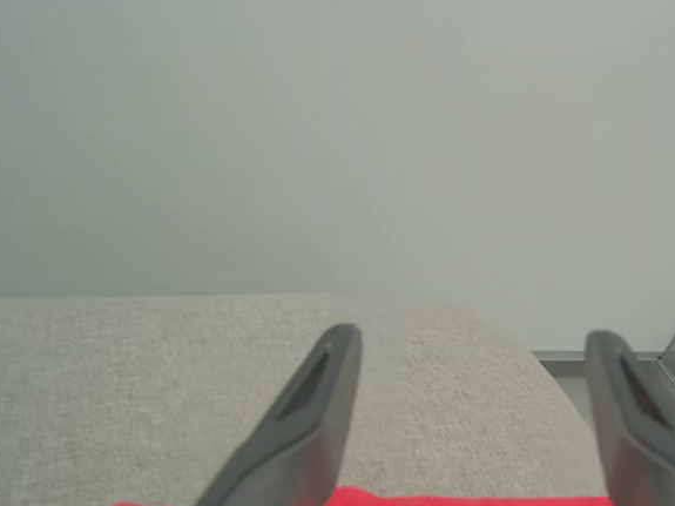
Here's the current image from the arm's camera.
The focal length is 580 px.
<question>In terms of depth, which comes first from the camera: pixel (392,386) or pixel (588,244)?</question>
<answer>Pixel (392,386)</answer>
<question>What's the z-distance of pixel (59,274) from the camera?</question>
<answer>Approximately 22.7 in</answer>
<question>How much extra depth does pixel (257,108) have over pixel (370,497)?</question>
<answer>Approximately 10.7 in</answer>
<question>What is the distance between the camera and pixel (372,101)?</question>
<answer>Approximately 20.4 in</answer>
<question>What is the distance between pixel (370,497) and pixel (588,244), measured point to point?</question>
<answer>Approximately 18.8 in</answer>
